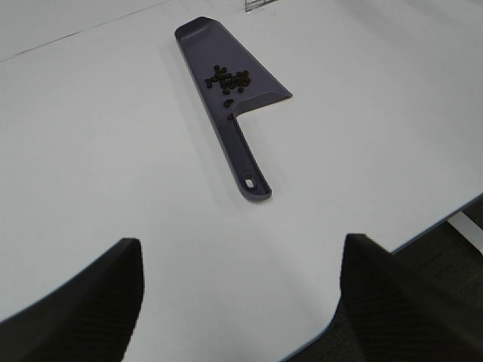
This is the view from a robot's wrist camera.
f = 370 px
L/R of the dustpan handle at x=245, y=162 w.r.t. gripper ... right
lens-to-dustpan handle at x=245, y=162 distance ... 425mm
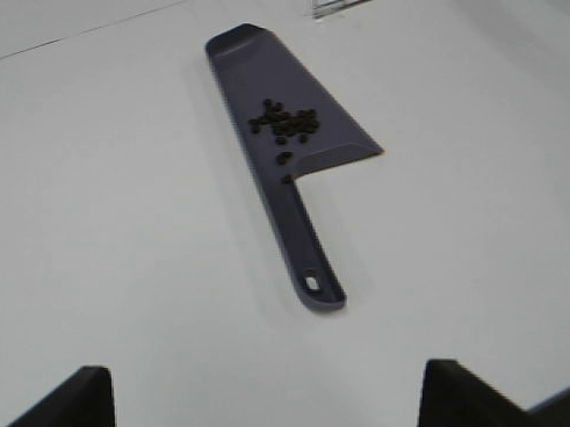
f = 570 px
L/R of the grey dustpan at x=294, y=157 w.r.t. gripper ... right
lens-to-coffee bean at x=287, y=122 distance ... 509mm
